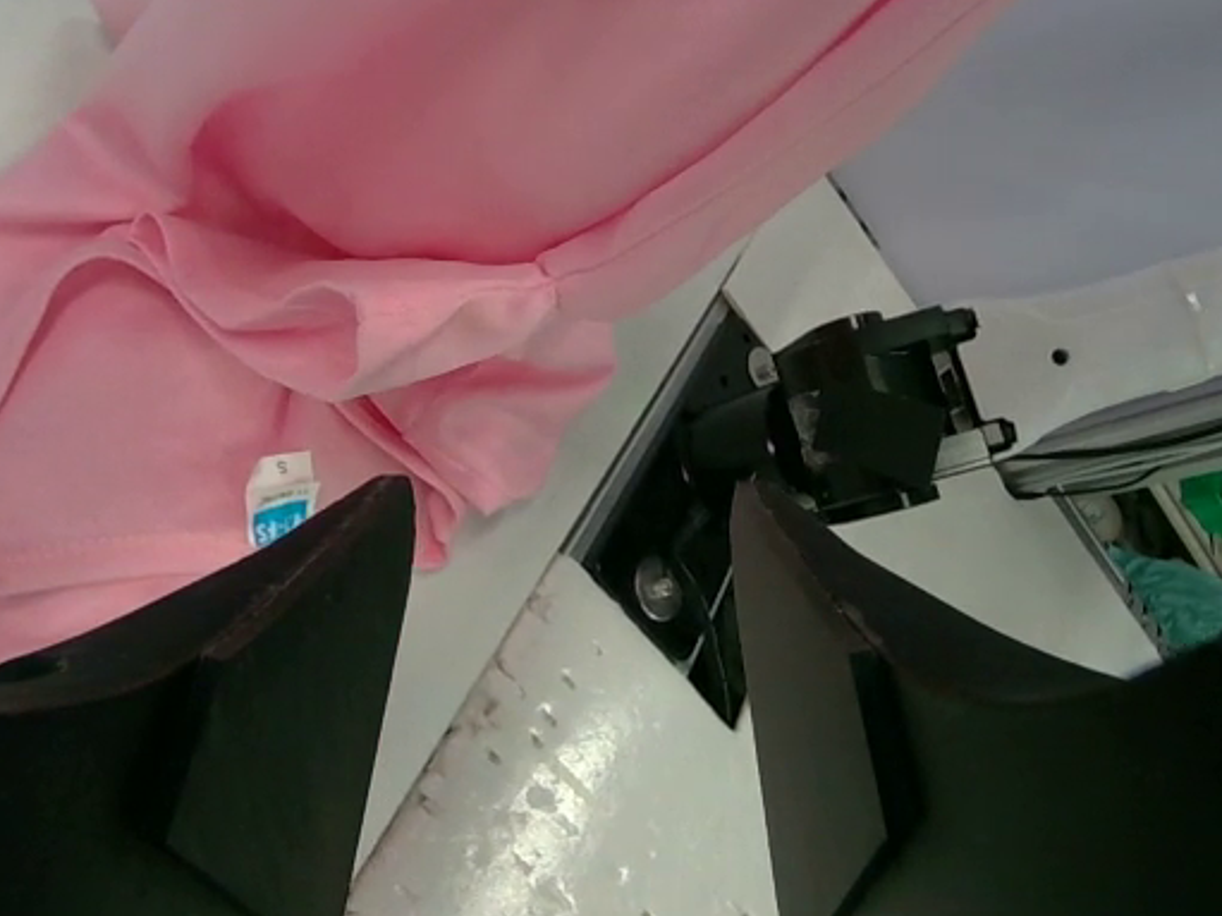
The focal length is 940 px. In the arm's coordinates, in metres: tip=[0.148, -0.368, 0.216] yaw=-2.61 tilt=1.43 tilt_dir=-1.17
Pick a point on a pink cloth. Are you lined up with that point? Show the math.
Pink cloth: at (199, 266)
Going straight down, the gripper lands at: (140, 671)
Error right in the image ≈ -0.026 m (measured in the arm's xy plane; from this camera angle, the point appears right of the landing spot)
Error up in the image ≈ 0.105 m
Image right, in the arm's axes = (cos(yaw), sin(yaw)) = (cos(-2.61), sin(-2.61)) = (-0.862, -0.507)
Image up, in the arm's axes = (-sin(yaw), cos(yaw)) = (0.507, -0.862)
Move = error right · image right + error up · image up = -0.026 · (-0.862, -0.507) + 0.105 · (0.507, -0.862) = (0.076, -0.077) m
Goal = tip + move = (0.148, -0.368) + (0.076, -0.077) = (0.224, -0.445) m
Distance to move = √(0.076² + (-0.077)²) = 0.108 m
Lined up (within 0.02 m)? 0.108 ≥ 0.02, so no
